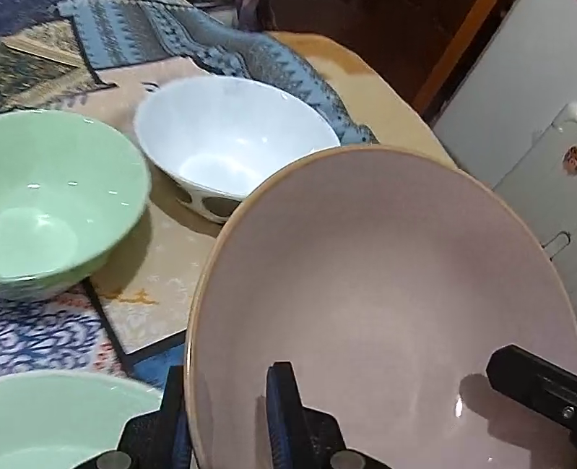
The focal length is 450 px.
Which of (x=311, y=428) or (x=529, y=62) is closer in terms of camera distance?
(x=311, y=428)

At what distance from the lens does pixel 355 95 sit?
371mm

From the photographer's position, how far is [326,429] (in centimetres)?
8.7

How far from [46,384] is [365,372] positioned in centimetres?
13.3

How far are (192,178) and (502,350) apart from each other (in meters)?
0.239

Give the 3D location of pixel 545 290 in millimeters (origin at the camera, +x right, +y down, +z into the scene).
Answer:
(99, 19, 148)

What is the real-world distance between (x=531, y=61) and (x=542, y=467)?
119.3cm

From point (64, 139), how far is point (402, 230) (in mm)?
213

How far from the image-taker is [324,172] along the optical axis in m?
0.141

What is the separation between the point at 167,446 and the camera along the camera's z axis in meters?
0.079

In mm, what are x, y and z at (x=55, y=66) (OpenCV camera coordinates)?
(-217, -166, 360)

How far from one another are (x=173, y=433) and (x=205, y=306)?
0.039 metres

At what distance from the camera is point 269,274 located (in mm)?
136

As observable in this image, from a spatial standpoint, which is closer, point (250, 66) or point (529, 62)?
point (250, 66)

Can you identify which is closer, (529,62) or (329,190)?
(329,190)

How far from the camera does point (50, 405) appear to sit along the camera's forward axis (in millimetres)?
162

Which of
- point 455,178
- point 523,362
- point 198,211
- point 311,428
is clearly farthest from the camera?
point 198,211

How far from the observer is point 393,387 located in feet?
0.490

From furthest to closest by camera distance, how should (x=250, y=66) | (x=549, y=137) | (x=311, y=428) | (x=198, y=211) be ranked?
(x=549, y=137) → (x=250, y=66) → (x=198, y=211) → (x=311, y=428)

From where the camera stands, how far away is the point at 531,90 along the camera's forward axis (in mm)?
1036

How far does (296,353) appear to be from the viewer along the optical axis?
0.138 metres

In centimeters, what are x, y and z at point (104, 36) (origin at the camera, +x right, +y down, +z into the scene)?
(-18.7, -21.3, 40.6)

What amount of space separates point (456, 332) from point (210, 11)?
4.584ft
